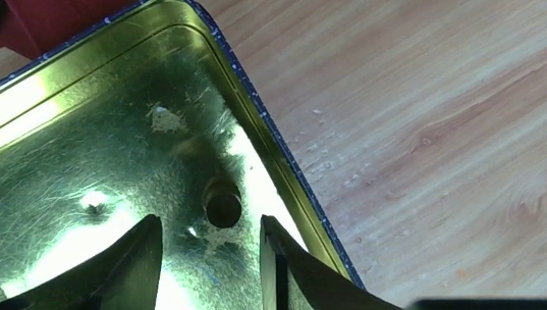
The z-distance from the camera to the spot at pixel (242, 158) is 0.190 m.
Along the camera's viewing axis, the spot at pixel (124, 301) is 0.089 m out.
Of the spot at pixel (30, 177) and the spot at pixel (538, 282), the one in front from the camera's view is the spot at pixel (30, 177).
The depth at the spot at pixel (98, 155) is 0.181 m.
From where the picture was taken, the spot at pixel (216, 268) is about 0.192 m away.
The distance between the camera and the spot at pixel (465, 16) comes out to 0.206 m.
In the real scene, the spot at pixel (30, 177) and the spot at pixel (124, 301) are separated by 0.116 m, point to point.
